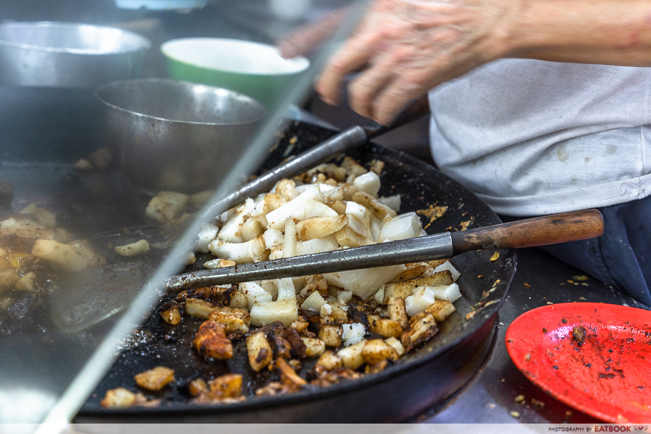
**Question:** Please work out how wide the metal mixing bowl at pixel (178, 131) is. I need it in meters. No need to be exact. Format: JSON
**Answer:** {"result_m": 0.17}

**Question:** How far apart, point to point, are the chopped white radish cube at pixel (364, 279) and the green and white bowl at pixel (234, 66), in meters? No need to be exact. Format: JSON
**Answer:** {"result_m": 0.52}

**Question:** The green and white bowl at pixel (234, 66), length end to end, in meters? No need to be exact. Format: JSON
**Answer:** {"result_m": 0.21}

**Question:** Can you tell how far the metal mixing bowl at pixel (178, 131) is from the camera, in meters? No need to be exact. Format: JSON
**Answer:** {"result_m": 0.72}

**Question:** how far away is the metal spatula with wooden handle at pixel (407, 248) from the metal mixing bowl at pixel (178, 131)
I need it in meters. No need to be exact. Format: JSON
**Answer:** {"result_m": 0.31}

